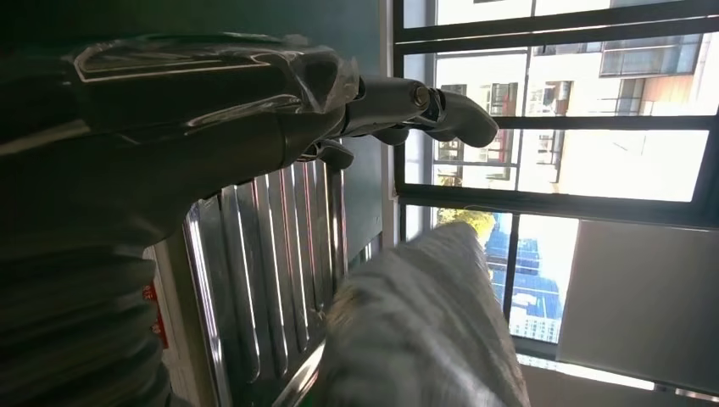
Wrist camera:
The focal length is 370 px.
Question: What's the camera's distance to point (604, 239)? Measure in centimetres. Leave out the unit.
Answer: 145.2

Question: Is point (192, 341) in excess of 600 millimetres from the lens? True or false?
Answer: false

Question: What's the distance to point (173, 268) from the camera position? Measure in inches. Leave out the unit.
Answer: 9.5

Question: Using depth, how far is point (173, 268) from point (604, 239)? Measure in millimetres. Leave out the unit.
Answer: 1639

